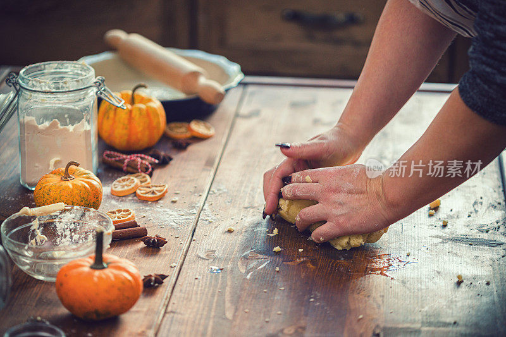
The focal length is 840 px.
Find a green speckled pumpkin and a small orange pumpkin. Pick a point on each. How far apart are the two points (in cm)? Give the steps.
Green speckled pumpkin: pixel (69, 188), depth ≈ 134.1 cm
Small orange pumpkin: pixel (98, 285), depth ≈ 113.0 cm
Offset in the image plane ≈ 15.3 cm
Depth offset = 134.1 − 113.0 = 21.1 cm
Distance = √(offset in the image plane² + depth offset²) = √(15.3² + 21.1²) = 26.1 cm
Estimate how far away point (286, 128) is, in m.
1.768
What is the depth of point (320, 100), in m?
1.917
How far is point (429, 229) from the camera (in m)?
1.385
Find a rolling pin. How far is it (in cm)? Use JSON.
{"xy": [164, 66], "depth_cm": 185.9}
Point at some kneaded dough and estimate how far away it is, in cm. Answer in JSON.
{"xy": [337, 242], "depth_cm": 131.7}
